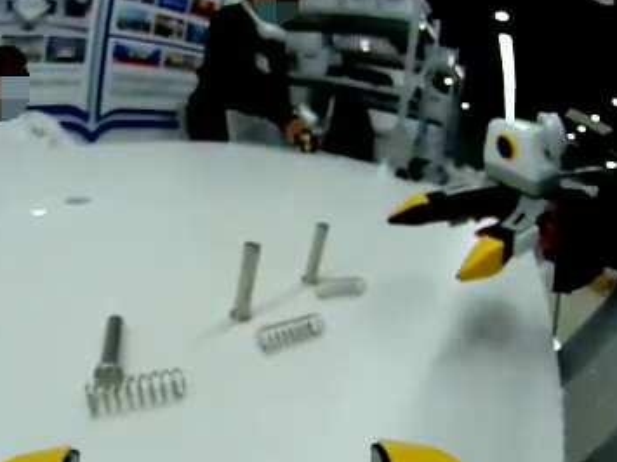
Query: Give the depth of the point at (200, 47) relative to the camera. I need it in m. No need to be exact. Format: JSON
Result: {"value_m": 2.4}
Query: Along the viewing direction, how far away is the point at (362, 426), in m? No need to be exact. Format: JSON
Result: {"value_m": 0.2}
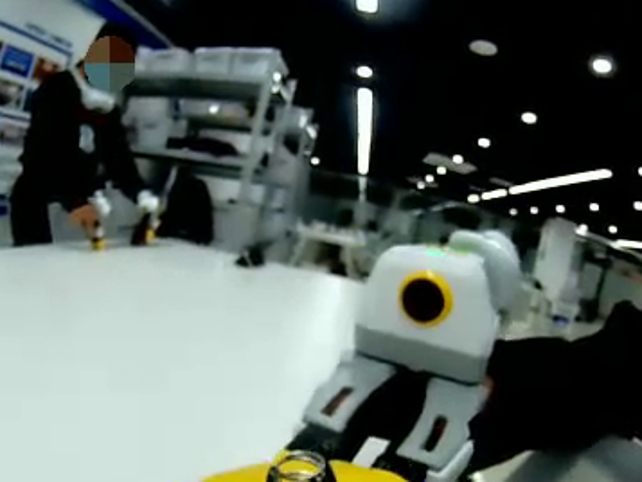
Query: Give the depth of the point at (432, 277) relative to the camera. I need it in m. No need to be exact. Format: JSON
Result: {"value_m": 0.2}
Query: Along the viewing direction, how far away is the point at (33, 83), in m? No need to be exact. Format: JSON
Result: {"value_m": 1.8}
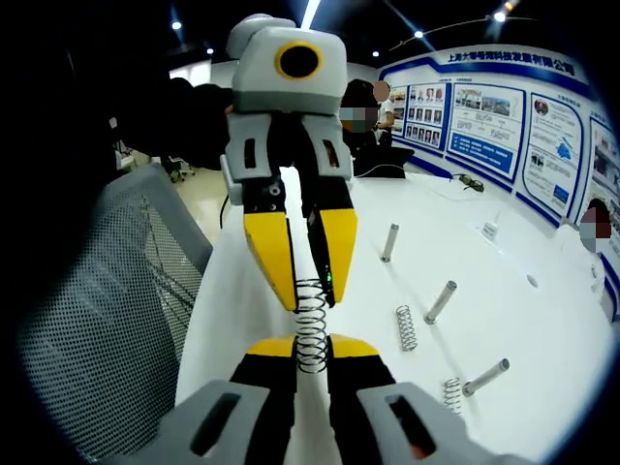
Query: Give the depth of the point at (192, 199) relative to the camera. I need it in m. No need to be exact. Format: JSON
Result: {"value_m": 2.5}
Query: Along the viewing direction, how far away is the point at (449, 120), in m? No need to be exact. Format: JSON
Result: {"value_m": 2.0}
